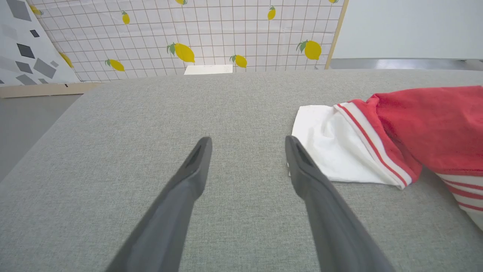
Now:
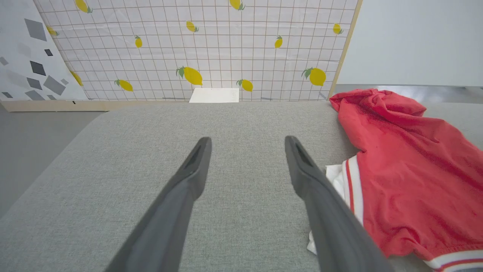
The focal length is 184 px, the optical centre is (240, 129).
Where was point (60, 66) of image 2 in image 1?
[48, 48]
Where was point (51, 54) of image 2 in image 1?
[37, 35]
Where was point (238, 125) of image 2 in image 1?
[225, 92]
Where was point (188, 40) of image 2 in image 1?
[176, 14]
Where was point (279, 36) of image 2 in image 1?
[272, 6]
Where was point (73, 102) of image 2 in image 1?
[65, 85]
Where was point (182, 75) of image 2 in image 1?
[173, 52]
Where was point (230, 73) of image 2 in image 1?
[223, 48]
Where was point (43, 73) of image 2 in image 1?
[32, 56]
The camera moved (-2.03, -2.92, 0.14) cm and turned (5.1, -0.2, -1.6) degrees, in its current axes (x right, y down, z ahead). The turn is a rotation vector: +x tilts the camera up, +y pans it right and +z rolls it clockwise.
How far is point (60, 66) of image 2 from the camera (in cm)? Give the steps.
Match in image 1: (48, 48)
Lens distortion: too large to triangulate
Estimated depth ≈ 82.1 cm
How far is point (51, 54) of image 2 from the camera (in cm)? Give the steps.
Match in image 1: (37, 35)
Lens distortion: too large to triangulate
Estimated depth ≈ 78.3 cm
